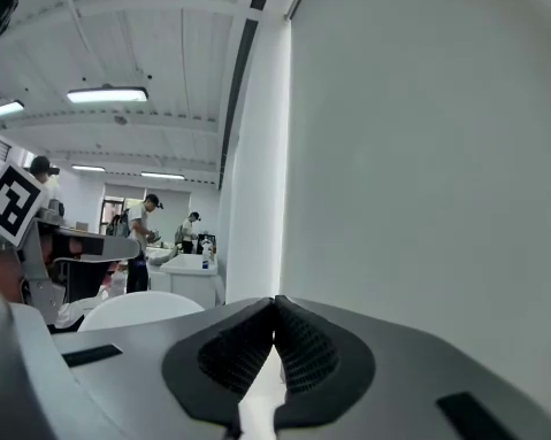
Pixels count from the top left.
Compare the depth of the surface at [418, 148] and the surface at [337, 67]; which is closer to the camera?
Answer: the surface at [418, 148]
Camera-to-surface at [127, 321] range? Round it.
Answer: 0.83 meters
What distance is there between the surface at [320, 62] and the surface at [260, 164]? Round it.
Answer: 0.44 meters
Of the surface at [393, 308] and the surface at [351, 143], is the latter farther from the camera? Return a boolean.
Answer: true
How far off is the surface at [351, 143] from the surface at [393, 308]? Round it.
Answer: 0.33 meters
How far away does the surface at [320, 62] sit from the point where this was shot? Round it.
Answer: 0.46 meters
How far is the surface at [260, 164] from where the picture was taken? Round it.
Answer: 0.67 meters
